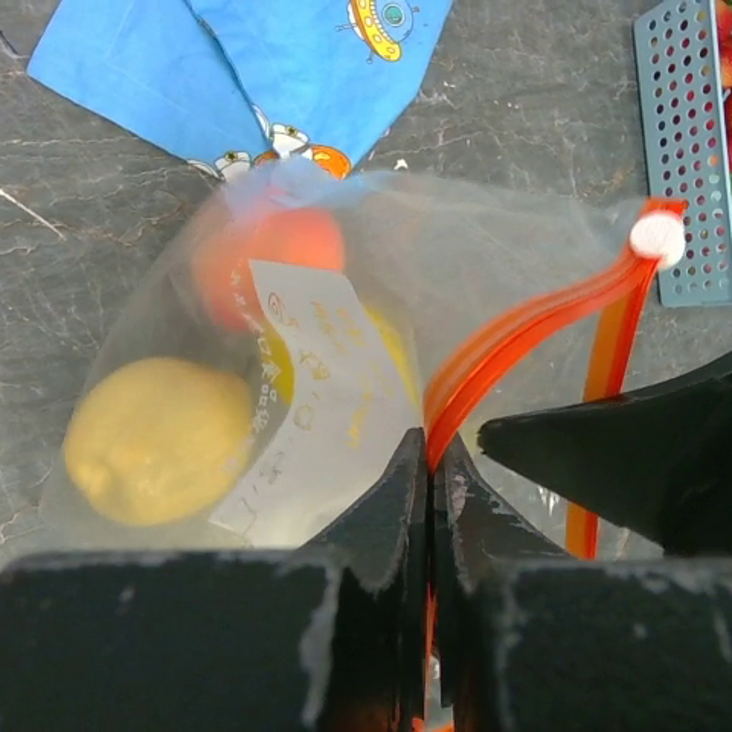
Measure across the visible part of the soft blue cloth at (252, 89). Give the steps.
Physical size ≈ 20.6 cm
Edges: (52, 89), (417, 89)
Size in pixels = 417 − 52 = 365 px
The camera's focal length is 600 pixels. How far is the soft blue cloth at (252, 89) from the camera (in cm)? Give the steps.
Distance from the camera = focal length × physical size ÷ size in pixels = 600 × 20.6 ÷ 365 = 33.9 cm
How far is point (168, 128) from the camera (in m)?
0.320
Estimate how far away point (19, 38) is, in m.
0.284
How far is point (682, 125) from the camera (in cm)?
51.8
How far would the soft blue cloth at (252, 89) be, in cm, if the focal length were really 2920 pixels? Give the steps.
Distance from the camera = focal length × physical size ÷ size in pixels = 2920 × 20.6 ÷ 365 = 164.8 cm
